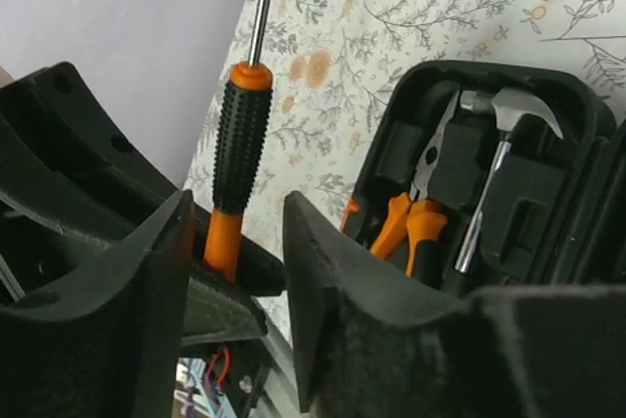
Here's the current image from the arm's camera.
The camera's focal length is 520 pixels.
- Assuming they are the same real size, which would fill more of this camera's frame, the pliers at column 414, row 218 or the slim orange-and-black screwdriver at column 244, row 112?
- The slim orange-and-black screwdriver
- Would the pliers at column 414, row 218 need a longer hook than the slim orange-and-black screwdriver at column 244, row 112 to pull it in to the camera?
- Yes
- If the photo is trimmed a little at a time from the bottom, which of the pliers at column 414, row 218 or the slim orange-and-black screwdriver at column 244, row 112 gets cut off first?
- The pliers
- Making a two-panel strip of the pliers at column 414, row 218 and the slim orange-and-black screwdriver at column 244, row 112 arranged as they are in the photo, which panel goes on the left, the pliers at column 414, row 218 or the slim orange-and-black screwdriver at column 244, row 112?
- The slim orange-and-black screwdriver
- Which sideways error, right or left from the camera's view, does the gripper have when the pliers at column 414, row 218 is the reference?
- Left
